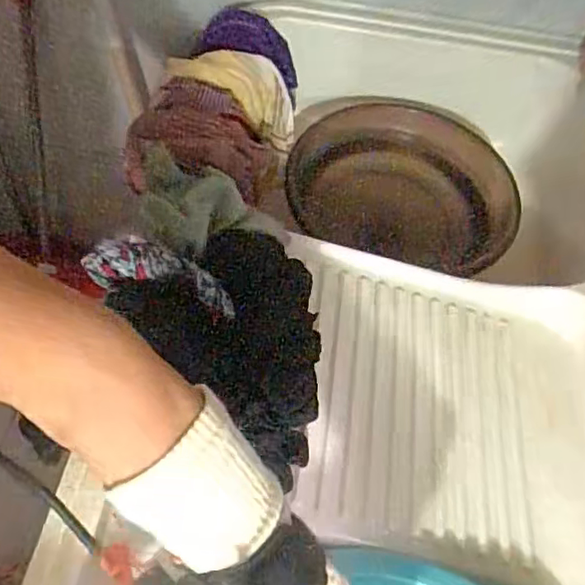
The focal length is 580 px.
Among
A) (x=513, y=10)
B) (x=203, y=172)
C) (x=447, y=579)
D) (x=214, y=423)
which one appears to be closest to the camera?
(x=214, y=423)

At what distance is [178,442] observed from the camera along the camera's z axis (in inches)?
10.45

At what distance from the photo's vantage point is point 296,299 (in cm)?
52.8

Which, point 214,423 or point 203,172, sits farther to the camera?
point 203,172

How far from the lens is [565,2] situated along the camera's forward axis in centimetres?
77.9

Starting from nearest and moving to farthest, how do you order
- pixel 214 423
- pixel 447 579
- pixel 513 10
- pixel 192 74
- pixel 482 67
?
pixel 214 423, pixel 447 579, pixel 192 74, pixel 513 10, pixel 482 67

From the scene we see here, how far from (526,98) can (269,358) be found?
2.272 ft

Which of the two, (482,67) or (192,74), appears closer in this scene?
(192,74)

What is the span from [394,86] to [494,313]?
17.46 inches

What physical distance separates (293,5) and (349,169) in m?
0.243

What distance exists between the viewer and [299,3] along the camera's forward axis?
79.4 cm

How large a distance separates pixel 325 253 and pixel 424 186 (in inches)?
11.99

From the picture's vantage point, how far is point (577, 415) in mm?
599

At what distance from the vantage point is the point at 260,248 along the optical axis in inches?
21.43

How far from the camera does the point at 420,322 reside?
645mm

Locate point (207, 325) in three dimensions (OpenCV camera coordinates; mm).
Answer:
(-77, 27, 509)

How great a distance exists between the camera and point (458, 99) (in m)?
0.956

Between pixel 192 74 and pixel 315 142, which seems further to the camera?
pixel 315 142

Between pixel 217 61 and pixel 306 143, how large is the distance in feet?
0.637

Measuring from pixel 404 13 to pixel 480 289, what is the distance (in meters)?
0.416

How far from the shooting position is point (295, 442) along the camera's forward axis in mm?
508

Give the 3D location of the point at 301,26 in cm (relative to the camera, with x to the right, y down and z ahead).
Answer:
(1.1, -38.7, 82.1)

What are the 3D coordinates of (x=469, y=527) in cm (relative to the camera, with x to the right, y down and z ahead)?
(15.6, 20.9, 54.5)
